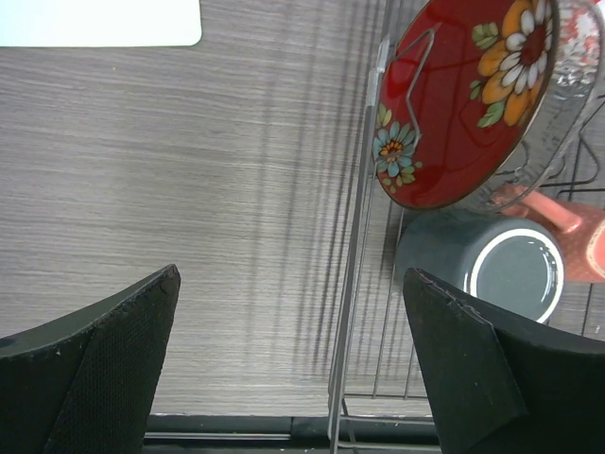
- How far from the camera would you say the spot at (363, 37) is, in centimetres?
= 32.0
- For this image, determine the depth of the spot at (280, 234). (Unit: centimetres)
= 32.3
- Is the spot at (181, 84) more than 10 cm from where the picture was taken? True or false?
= True
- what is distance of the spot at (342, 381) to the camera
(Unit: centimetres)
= 34.2
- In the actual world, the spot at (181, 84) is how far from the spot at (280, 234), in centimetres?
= 14.7
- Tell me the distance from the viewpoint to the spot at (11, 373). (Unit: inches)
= 2.4
